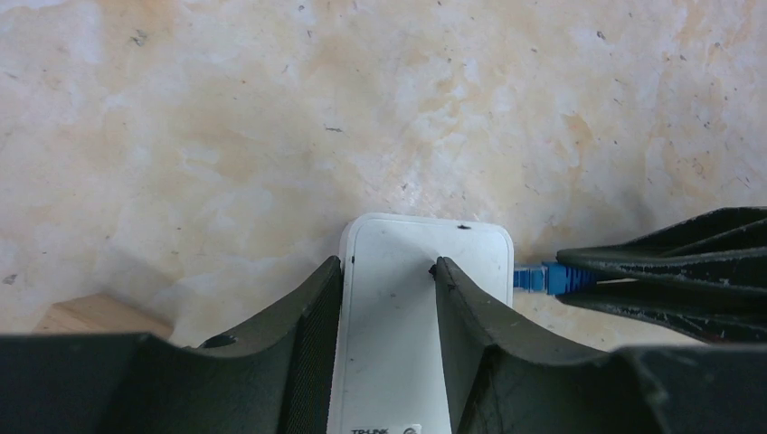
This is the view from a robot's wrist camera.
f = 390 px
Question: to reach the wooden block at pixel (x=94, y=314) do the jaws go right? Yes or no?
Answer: no

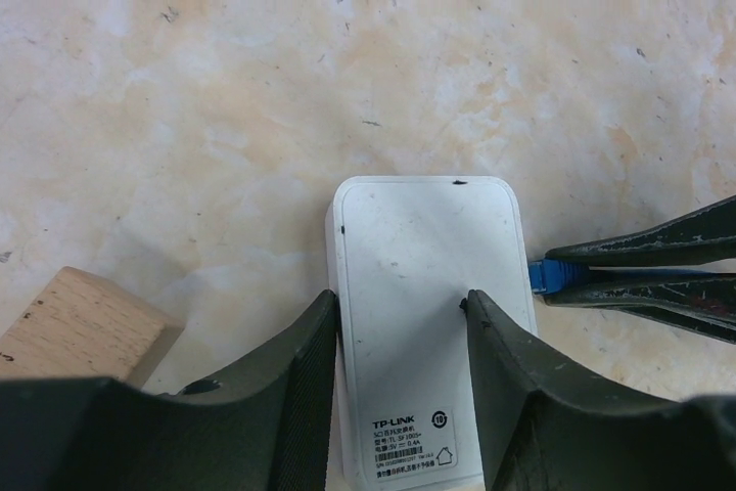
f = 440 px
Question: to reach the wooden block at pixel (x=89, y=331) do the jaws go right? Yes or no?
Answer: no

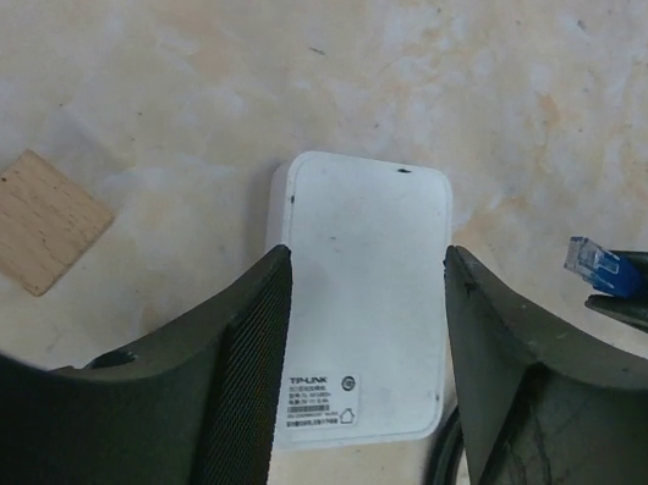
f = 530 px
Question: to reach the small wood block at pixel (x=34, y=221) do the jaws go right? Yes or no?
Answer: no

